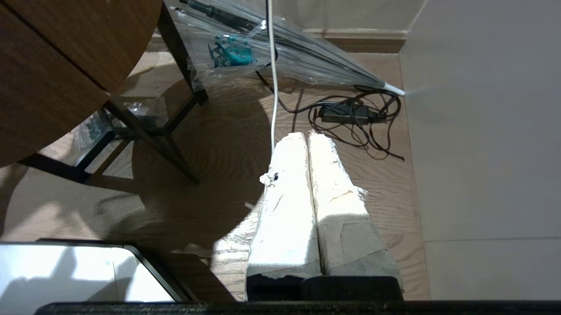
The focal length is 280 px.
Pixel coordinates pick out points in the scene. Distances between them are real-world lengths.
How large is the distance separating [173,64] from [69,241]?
522 mm

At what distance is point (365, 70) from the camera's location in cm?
69.7

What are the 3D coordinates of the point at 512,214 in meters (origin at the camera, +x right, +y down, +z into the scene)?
(0.317, 0.071, 0.374)

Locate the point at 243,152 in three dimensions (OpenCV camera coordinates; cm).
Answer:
(-9.1, -2.3, 69.9)

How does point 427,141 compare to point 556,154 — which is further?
point 427,141

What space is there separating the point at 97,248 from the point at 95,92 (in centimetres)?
24.9

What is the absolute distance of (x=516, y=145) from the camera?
367 mm

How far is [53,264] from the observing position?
1.274ft

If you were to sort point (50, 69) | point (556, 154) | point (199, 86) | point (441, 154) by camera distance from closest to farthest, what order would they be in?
point (50, 69), point (556, 154), point (441, 154), point (199, 86)

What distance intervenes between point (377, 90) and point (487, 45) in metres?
0.31

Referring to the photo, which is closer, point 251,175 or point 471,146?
point 471,146

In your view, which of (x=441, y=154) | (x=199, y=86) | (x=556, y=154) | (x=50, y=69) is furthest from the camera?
(x=199, y=86)

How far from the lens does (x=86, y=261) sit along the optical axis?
0.39 meters

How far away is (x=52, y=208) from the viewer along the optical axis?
0.66 meters

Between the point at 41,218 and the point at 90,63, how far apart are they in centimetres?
61.8

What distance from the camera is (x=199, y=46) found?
0.61 metres

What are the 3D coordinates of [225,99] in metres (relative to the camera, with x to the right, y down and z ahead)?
(-0.141, -0.163, 0.735)

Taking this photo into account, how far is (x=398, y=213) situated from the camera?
2.095 ft

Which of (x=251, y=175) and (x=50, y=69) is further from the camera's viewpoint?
(x=251, y=175)

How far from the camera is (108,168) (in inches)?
26.98

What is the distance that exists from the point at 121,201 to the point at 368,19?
0.74m

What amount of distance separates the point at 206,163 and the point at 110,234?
10.57 inches

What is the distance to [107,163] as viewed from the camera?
2.259ft
